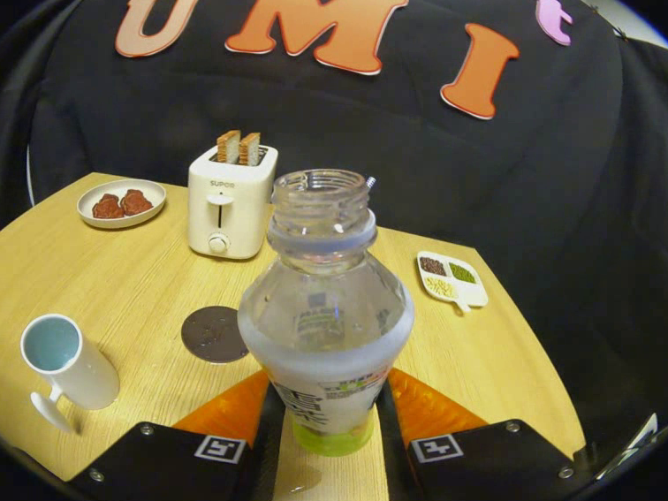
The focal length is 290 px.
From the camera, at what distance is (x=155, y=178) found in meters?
0.657

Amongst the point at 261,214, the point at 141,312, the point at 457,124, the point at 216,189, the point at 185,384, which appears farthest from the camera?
the point at 457,124

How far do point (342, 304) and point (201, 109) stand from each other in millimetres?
679

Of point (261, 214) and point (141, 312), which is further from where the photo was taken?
point (261, 214)

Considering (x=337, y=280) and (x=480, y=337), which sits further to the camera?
(x=480, y=337)

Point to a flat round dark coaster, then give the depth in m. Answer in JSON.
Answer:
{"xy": [214, 333], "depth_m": 0.306}

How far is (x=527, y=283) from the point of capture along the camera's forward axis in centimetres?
78.8

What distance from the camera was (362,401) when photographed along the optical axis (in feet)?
0.334

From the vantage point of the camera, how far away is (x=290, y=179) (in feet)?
0.268

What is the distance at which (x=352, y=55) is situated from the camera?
460 mm

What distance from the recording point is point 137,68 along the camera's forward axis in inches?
18.14

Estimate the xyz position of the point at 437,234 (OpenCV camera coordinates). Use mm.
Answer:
(269, -47, 718)

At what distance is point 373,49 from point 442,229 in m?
0.523

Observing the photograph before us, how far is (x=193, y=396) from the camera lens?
0.744ft

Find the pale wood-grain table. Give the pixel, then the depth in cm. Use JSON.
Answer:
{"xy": [139, 292], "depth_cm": 32.8}

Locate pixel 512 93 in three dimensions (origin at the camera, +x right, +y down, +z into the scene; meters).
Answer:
(0.422, -0.424, 0.485)

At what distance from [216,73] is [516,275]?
103.0 cm

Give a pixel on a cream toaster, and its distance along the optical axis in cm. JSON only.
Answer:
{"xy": [230, 203], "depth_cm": 38.0}

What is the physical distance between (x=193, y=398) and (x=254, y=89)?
2.078 ft

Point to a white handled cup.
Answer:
[68, 362]

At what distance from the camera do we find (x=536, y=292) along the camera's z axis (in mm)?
795
